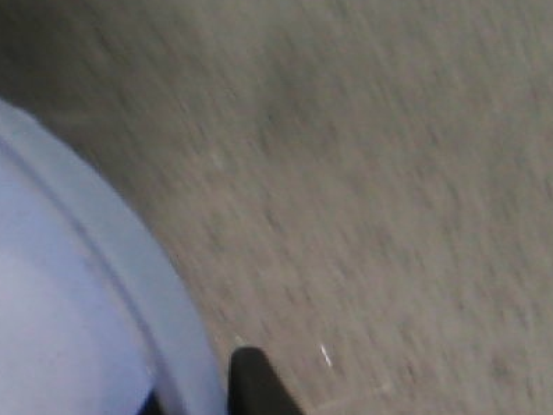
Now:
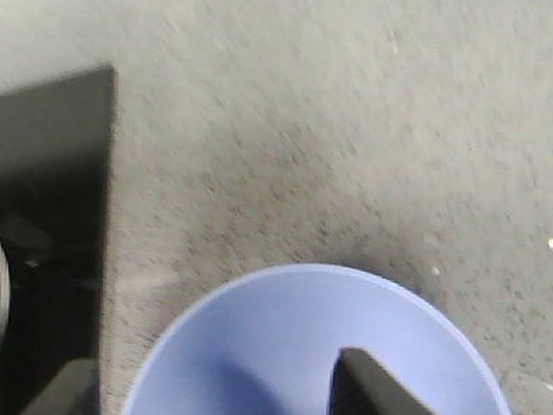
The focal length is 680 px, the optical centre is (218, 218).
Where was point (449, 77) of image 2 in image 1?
[388, 71]
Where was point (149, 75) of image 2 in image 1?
out of view
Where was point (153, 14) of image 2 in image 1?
out of view
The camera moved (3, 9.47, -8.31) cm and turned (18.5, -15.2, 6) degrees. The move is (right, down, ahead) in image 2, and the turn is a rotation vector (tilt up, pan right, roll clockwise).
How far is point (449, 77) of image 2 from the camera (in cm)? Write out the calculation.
In image 1: (388, 71)
Lens distortion: small
Without the rotation = (388, 71) rotated by (-18.5, 15.2, -6) degrees = (586, 262)
Shift in y = 262 - 77 = 185 px
Pixels from centre = 262 - 218 = 44 px
Depth = (focal length × move down - pixels from centre × move ahead) / shift = (680 × 9.47 - 44 × (-8.31)) / 185 = (6439.6 - (-365.64)) / 185 = 6805.24 / 185 = 36.8 cm
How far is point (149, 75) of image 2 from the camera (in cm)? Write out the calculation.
In image 1: out of view, so can't triangulate
Estimated depth ≈ 45.5 cm
